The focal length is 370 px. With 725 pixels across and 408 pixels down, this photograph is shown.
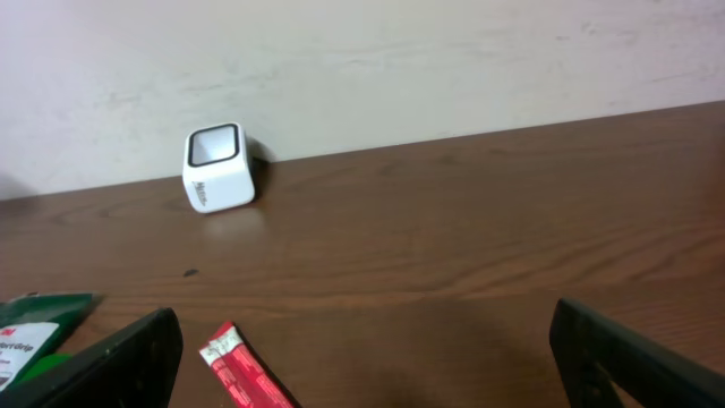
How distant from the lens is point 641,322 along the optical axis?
0.266 meters

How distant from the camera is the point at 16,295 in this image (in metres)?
0.418

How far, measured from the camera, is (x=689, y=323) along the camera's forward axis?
26.0 centimetres

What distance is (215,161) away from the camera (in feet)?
1.647

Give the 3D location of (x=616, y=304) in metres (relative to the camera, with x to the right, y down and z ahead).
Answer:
(0.200, 0.079, 0.282)

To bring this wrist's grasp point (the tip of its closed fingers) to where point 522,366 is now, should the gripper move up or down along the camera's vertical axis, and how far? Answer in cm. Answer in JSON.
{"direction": "down", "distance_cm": 7.9}

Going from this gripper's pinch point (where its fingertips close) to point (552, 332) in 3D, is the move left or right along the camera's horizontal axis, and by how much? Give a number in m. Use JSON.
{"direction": "right", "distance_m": 0.049}

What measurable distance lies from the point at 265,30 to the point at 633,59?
0.536 metres

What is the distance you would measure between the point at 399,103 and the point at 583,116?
29.3 centimetres

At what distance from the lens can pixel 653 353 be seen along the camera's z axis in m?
0.065

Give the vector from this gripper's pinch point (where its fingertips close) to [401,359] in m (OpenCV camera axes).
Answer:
(0.032, 0.082, 0.178)

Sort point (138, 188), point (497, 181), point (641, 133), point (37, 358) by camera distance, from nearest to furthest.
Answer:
point (37, 358) → point (497, 181) → point (641, 133) → point (138, 188)

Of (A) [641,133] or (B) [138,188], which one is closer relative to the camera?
(A) [641,133]

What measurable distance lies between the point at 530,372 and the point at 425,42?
44.4 cm

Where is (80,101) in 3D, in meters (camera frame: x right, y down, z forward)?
(-0.450, -0.164, 0.589)

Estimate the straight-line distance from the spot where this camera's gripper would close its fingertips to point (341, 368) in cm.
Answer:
20.1

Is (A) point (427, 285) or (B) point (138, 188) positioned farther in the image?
(B) point (138, 188)

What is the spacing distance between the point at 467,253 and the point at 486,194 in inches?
4.46

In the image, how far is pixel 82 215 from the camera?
0.574 metres

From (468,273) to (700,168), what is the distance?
32.1cm

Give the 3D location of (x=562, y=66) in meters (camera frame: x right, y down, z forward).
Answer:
(0.300, -0.201, 0.538)

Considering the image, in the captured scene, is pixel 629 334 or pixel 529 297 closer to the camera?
pixel 629 334

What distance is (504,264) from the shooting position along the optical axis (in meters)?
0.338

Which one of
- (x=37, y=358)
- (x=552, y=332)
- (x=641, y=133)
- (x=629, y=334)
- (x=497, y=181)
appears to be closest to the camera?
(x=629, y=334)

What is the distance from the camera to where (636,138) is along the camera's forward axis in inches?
19.64

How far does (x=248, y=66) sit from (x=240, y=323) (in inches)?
15.39

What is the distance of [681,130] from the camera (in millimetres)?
497
